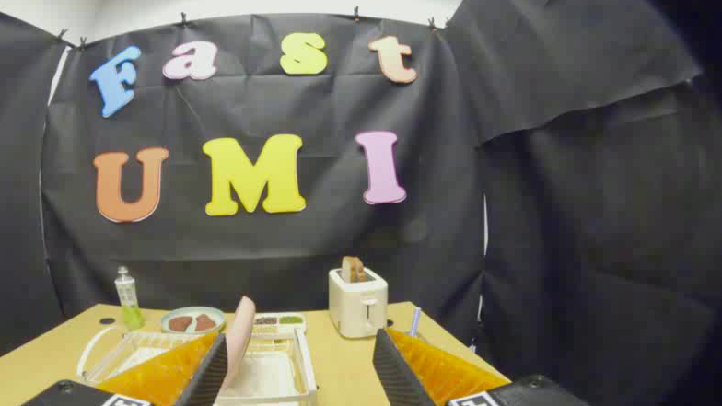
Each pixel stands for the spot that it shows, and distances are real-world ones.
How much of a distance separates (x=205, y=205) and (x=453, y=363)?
100.1 centimetres

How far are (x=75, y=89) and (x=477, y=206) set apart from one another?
72.75 inches

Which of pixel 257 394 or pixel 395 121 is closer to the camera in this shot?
pixel 257 394

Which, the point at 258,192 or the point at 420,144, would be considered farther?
the point at 420,144

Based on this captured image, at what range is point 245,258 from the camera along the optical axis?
0.942 meters

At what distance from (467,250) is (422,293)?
26.4 cm

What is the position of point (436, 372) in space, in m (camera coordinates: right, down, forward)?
(0.034, 0.074, 0.096)

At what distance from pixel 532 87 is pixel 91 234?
1.682 meters

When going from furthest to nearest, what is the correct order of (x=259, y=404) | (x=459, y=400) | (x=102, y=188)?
(x=102, y=188) > (x=259, y=404) > (x=459, y=400)

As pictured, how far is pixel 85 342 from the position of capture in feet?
1.398

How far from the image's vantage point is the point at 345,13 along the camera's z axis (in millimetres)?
1147

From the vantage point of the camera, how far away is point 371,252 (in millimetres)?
1063

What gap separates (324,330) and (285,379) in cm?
28.3

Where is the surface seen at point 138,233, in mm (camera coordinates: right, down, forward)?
(-781, 117, 832)

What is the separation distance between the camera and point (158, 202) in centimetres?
86.7

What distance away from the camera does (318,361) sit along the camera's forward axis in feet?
1.864

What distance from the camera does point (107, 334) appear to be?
20.19 inches

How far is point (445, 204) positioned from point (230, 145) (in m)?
0.843

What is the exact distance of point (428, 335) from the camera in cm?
68.9

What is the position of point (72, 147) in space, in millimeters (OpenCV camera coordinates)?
(-1129, -290, 738)

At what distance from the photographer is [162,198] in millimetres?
873

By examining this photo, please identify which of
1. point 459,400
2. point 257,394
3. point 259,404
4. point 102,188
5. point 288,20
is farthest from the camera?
point 288,20

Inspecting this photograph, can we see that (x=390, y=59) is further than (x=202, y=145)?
Yes
